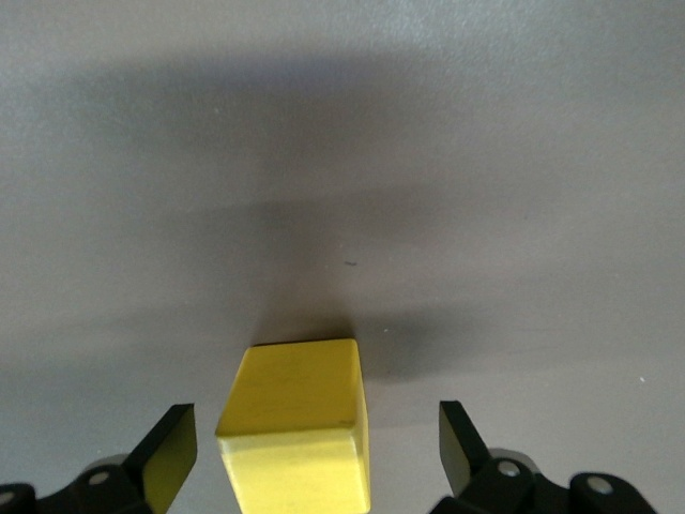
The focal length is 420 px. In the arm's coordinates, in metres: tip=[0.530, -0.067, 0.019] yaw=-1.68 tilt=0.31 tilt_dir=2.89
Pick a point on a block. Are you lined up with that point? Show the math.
Block: pixel (299, 423)
Going straight down, the gripper lands at: (317, 409)
Offset right in the picture: about -0.005 m
Offset up in the picture: about 0.010 m (measured in the arm's xy plane; from this camera angle, the point appears below the landing spot)
Picture right, in the arm's axes = (cos(yaw), sin(yaw)) = (cos(-1.68), sin(-1.68)) = (-0.109, -0.994)
Picture up, in the arm's axes = (-sin(yaw), cos(yaw)) = (0.994, -0.109)
Move = offset right * picture right + offset up * picture up = -0.005 * (-0.109, -0.994) + 0.010 * (0.994, -0.109) = (0.010, 0.004) m
Goal = tip + move = (0.530, -0.067) + (0.010, 0.004) = (0.540, -0.063) m
Distance to move = sqrt(0.010^2 + 0.004^2) = 0.011 m
Lined up (within 0.02 m)? 0.011 < 0.02, so yes
